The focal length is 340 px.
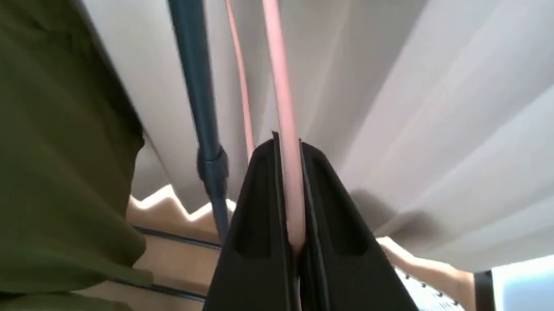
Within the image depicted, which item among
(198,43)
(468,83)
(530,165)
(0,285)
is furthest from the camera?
(530,165)

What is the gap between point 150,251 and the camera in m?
1.079

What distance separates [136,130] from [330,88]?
0.432 m

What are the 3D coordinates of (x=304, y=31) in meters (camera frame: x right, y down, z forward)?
(0.033, -0.145, 0.406)

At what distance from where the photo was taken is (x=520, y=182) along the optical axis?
2.016 ft

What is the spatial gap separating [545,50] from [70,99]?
568 mm

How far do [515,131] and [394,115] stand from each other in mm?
165

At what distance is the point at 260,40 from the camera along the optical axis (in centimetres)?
45.5

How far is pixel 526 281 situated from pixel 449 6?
951 millimetres

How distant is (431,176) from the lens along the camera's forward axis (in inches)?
25.90

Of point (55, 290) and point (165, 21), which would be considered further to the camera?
point (165, 21)

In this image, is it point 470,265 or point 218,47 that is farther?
point 470,265

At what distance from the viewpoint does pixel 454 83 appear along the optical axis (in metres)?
0.431

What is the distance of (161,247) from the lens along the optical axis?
108.6 cm

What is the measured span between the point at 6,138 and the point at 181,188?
0.642m

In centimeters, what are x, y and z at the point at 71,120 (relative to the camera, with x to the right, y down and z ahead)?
(-27.9, -4.7, 45.1)

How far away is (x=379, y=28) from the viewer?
38.0 centimetres

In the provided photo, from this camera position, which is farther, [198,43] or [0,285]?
[0,285]

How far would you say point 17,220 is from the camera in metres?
0.297

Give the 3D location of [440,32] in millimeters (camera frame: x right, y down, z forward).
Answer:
(173, -130, 369)

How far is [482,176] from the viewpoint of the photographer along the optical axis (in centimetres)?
62.0

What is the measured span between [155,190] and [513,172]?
97.4cm

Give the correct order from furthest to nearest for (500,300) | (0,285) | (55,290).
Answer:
(500,300)
(55,290)
(0,285)
